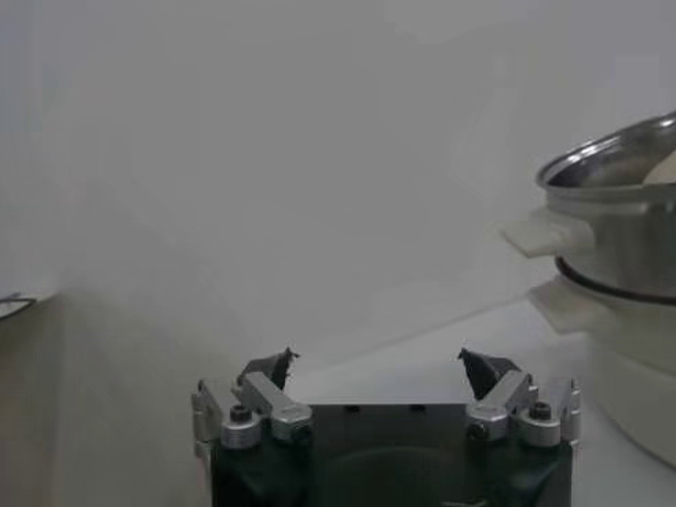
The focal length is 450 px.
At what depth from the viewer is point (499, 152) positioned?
625 mm

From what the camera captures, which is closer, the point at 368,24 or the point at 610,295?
the point at 610,295

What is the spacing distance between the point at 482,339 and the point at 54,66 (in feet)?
2.18

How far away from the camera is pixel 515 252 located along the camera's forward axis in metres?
0.66

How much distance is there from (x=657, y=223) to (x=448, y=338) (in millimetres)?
415

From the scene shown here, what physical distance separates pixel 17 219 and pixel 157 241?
7.62 inches

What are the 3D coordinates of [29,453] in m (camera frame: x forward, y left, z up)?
(0.731, 0.492, -0.319)

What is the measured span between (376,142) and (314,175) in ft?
0.32

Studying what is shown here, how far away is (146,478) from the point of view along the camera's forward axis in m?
0.75

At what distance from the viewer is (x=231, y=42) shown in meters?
0.59

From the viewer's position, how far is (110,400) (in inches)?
27.87

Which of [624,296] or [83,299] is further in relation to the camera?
[83,299]

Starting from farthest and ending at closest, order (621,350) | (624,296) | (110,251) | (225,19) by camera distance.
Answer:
(110,251) → (225,19) → (621,350) → (624,296)

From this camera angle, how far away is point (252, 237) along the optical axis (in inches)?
25.54

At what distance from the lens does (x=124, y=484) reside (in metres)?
0.75

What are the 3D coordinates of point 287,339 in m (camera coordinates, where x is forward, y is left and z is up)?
(0.686, 0.076, -0.129)

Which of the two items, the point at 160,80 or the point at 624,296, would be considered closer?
the point at 624,296

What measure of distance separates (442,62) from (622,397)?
454mm

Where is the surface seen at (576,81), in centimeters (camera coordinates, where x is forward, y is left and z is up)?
(60.2, -32.4, 23.3)

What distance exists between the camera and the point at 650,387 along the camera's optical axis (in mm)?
302

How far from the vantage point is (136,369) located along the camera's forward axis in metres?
0.70

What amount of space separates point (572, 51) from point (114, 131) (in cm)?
62.1

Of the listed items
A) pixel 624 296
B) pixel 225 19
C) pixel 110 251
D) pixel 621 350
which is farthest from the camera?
pixel 110 251
